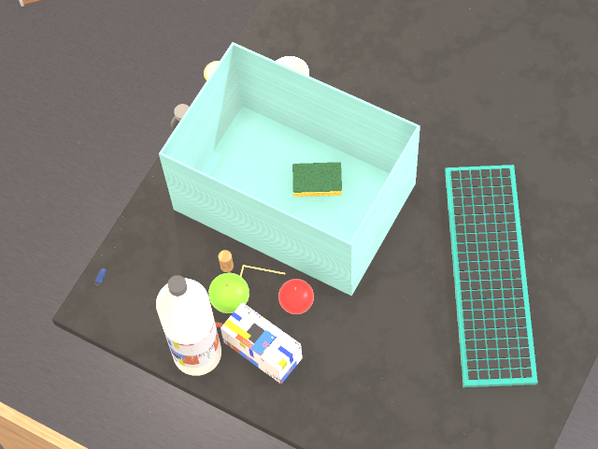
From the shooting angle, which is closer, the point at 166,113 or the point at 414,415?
the point at 414,415

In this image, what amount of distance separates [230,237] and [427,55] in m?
0.548

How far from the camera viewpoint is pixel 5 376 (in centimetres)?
345.8

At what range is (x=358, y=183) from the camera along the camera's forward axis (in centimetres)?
262.7

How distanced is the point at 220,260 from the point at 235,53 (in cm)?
38.0

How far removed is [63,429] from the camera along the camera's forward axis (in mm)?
3392

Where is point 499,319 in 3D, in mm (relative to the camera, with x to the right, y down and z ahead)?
(359, 170, 2481)

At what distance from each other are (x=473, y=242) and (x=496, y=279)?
3.28 inches

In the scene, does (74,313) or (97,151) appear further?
(97,151)

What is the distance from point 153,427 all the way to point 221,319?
948 mm

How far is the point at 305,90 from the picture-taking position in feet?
8.282

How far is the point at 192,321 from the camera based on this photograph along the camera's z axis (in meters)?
2.263

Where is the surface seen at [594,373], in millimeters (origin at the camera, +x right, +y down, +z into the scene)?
(726, 366, 3402)

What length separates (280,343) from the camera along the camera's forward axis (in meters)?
2.418

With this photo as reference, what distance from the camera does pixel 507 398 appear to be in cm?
243.4

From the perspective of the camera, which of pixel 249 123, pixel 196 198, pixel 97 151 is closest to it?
pixel 196 198

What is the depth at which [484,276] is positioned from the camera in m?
2.519
